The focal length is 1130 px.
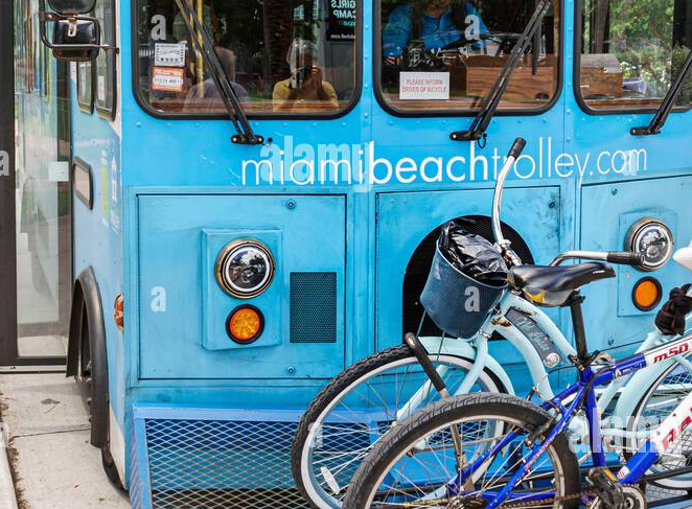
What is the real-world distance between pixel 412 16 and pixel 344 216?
794mm

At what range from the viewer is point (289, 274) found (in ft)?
13.8

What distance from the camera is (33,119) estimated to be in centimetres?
689

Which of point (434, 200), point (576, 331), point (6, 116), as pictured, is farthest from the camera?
point (6, 116)

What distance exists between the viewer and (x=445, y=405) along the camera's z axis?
3442 millimetres

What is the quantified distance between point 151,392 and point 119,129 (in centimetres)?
99

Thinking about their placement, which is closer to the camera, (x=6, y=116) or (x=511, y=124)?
(x=511, y=124)

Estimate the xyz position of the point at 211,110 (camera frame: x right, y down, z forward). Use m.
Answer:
(-0.49, -0.53, 4.11)

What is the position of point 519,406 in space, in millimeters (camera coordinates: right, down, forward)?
(534, 468, 3525)

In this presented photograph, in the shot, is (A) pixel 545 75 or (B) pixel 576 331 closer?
(B) pixel 576 331

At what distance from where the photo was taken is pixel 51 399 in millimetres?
6657

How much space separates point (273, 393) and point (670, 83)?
2.14 metres

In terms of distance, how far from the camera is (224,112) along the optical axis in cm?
410

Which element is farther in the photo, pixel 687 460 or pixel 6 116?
pixel 6 116

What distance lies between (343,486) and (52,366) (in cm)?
321

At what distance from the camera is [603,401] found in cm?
394

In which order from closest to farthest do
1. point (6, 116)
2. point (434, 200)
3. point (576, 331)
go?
1. point (576, 331)
2. point (434, 200)
3. point (6, 116)

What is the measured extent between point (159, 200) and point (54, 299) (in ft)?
9.09

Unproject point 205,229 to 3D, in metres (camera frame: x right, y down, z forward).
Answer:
(-0.52, -0.09, 4.13)

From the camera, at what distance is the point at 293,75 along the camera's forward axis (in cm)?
414

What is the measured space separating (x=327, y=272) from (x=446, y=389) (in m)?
0.71

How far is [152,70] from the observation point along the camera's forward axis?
13.3 feet

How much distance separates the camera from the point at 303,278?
4.24m
